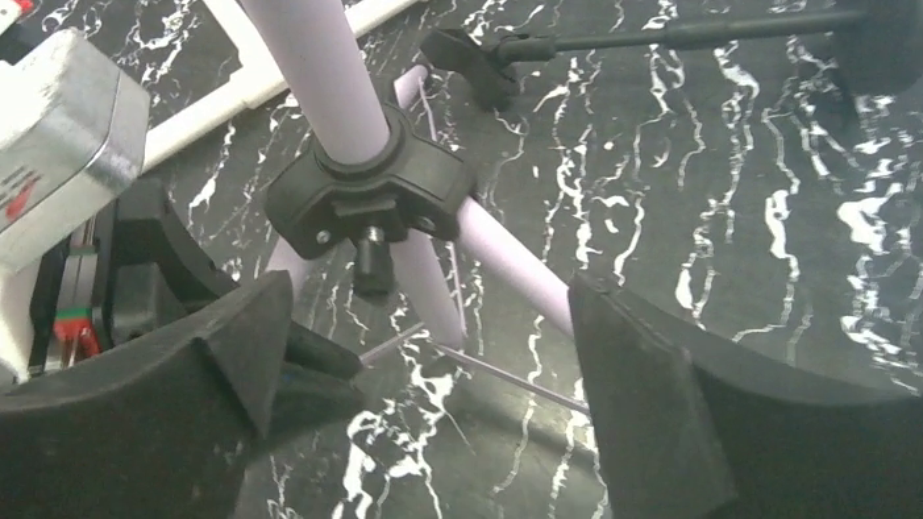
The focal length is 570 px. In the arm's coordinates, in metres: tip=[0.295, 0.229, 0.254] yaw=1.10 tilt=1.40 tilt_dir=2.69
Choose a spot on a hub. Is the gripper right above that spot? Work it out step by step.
Hub: pixel (366, 190)
Going straight down, the gripper lands at: (485, 428)
Gap right in the picture: about -0.010 m
Gap up in the picture: about 0.024 m
Picture right, in the arm's axes = (cos(yaw), sin(yaw)) = (cos(1.10), sin(1.10)) = (0.454, 0.891)
Picture up, in the arm's axes = (-sin(yaw), cos(yaw)) = (-0.891, 0.454)
Move = gap right * picture right + gap up * picture up = -0.010 * (0.454, 0.891) + 0.024 * (-0.891, 0.454) = (-0.026, 0.002) m
New position = tip + move = (0.295, 0.229) + (-0.026, 0.002) = (0.269, 0.231) m
Length of the move = sqrt((-0.026)^2 + 0.002^2) = 0.026 m
Lined up (within 0.02 m)? 0.026 >= 0.02, so no
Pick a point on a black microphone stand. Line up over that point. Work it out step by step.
Black microphone stand: pixel (669, 33)
Going straight down, the gripper lands at: (485, 428)
Gap right in the picture: about 0.153 m
Gap up in the picture: about 0.251 m
Picture right, in the arm's axes = (cos(yaw), sin(yaw)) = (cos(1.10), sin(1.10)) = (0.454, 0.891)
Picture up, in the arm's axes = (-sin(yaw), cos(yaw)) = (-0.891, 0.454)
Move = gap right * picture right + gap up * picture up = 0.153 * (0.454, 0.891) + 0.251 * (-0.891, 0.454) = (-0.154, 0.250) m
New position = tip + move = (0.295, 0.229) + (-0.154, 0.250) = (0.141, 0.479) m
Length of the move = sqrt((-0.154)^2 + 0.250^2) = 0.294 m
Already lined up (within 0.02 m)? 0.294 >= 0.02, so no
